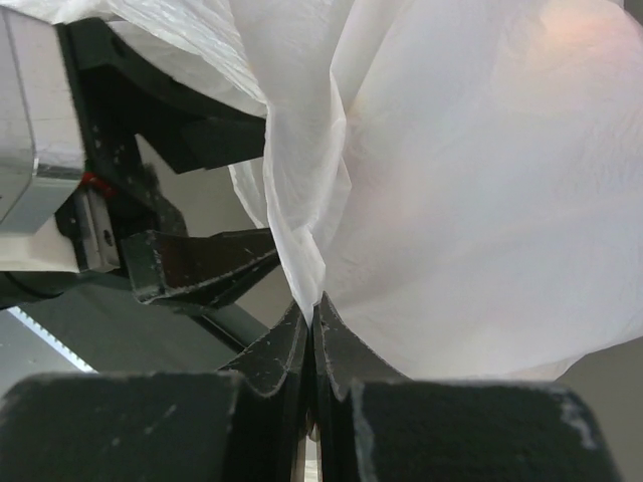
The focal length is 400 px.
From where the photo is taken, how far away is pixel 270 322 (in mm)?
395

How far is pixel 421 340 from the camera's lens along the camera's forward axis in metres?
0.298

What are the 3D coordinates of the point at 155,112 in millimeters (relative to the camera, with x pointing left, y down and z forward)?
(72, -58, 167)

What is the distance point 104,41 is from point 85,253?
77 mm

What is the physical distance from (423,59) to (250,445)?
0.984 feet

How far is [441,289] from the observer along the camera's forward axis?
1.003 ft

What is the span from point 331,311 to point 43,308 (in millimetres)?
453

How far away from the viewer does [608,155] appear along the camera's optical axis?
28.8 centimetres

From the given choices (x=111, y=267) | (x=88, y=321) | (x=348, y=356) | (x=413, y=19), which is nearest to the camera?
(x=348, y=356)

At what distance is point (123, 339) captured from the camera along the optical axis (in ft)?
1.381

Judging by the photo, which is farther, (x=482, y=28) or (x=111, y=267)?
(x=482, y=28)

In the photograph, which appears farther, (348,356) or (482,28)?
(482,28)

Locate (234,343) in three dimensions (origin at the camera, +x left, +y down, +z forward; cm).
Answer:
(9.0, 10.1, 40.4)

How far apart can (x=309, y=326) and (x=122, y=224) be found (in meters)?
0.109

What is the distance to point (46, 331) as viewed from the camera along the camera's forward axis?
440 millimetres

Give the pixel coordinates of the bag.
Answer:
(301, 201)

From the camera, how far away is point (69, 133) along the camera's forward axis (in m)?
0.124

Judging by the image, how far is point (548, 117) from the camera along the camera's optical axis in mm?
295
